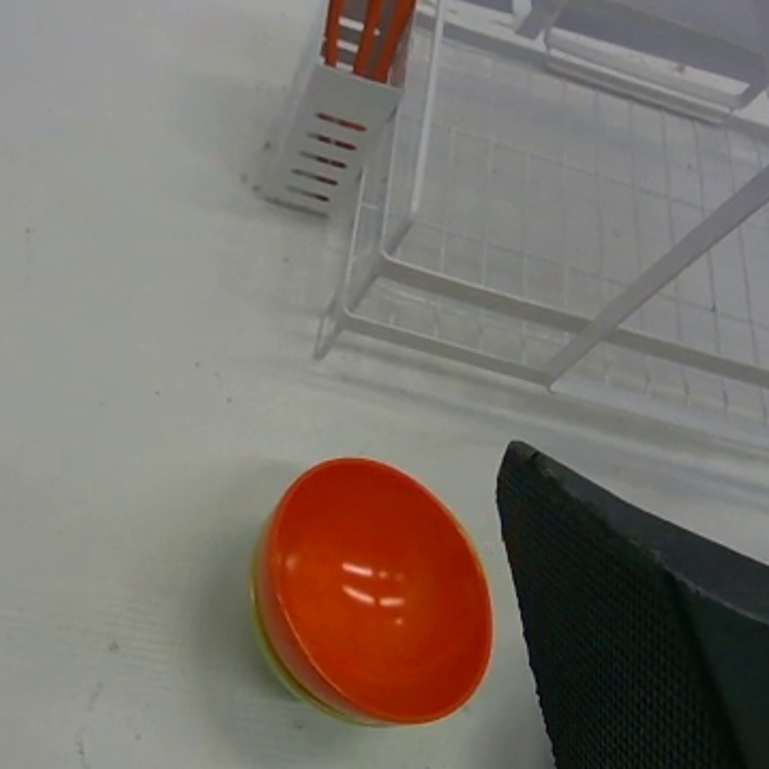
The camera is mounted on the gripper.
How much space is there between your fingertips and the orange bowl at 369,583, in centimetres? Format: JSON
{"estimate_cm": 25.1}
